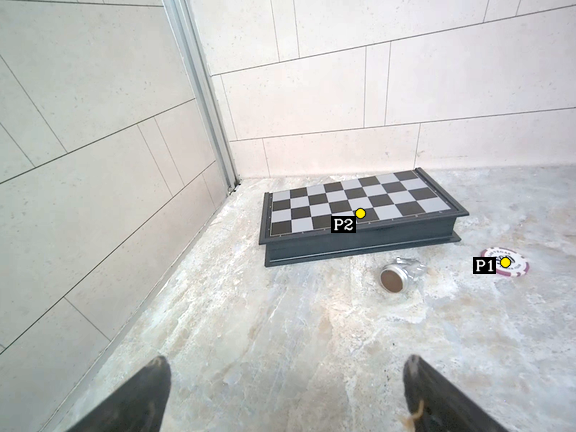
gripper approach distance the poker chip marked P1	16cm
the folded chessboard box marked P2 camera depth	31cm
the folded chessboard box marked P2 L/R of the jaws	right
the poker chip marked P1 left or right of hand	right
